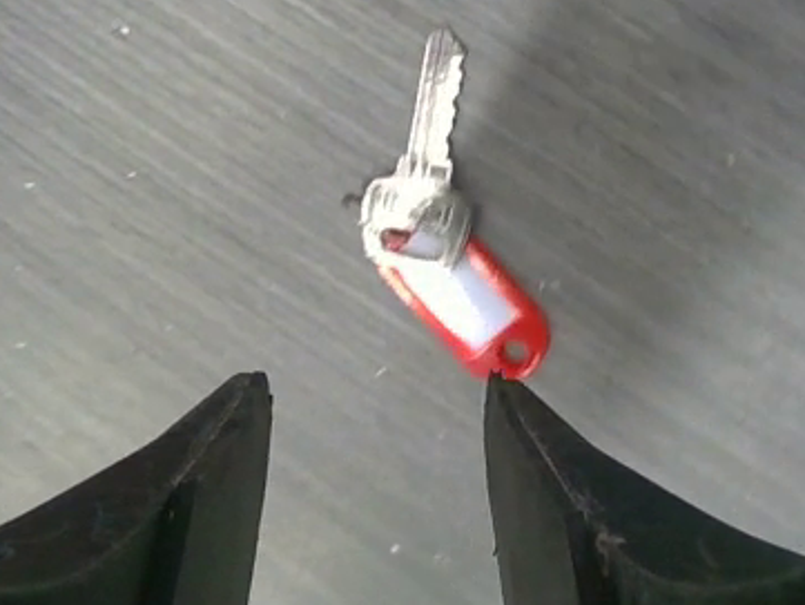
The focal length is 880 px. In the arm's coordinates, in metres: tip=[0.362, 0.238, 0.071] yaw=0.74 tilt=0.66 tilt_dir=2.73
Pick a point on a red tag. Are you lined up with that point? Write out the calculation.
Red tag: at (471, 302)
Where the gripper would land, going straight down: (452, 303)
Error right in the picture ≈ 0.004 m
Error up in the picture ≈ 0.000 m
Picture right, in the arm's axes = (cos(yaw), sin(yaw)) = (cos(0.74), sin(0.74)) = (0.738, 0.674)
Picture up, in the arm's axes = (-sin(yaw), cos(yaw)) = (-0.674, 0.738)
Move = error right * picture right + error up * picture up = 0.004 * (0.738, 0.674) + 0.000 * (-0.674, 0.738) = (0.003, 0.003) m
Target = tip + move = (0.362, 0.238) + (0.003, 0.003) = (0.365, 0.241) m
Distance to move = sqrt(0.003^2 + 0.003^2) = 0.004 m
Lined up (within 0.02 m)? 0.004 < 0.02, so yes
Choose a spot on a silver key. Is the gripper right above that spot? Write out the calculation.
Silver key: at (415, 217)
Where the gripper would land, going straight down: (452, 303)
Error right in the picture ≈ -0.008 m
Error up in the picture ≈ 0.019 m
Picture right, in the arm's axes = (cos(yaw), sin(yaw)) = (cos(0.74), sin(0.74)) = (0.738, 0.674)
Picture up, in the arm's axes = (-sin(yaw), cos(yaw)) = (-0.674, 0.738)
Move = error right * picture right + error up * picture up = -0.008 * (0.738, 0.674) + 0.019 * (-0.674, 0.738) = (-0.019, 0.009) m
Target = tip + move = (0.362, 0.238) + (-0.019, 0.009) = (0.343, 0.247) m
Distance to move = sqrt((-0.019)^2 + 0.009^2) = 0.021 m
Lined up (within 0.02 m)? 0.021 >= 0.02, so no
